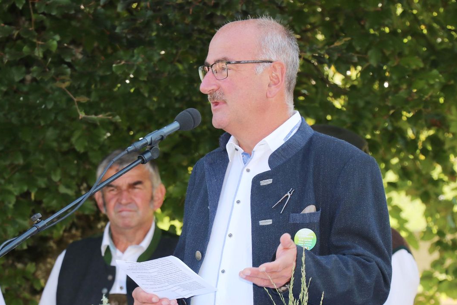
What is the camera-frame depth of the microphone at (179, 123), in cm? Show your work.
Opposite edges: (128, 152), (199, 111)
Actual size across the view ≈ 26.4 cm
Apparent size = √((199 − 128)² + (152 − 111)²) = 82 px
Focal length ≈ 1830 px
Distance = focal length × actual size / apparent size = 1830 × 26.4 / 82 = 589.2 cm
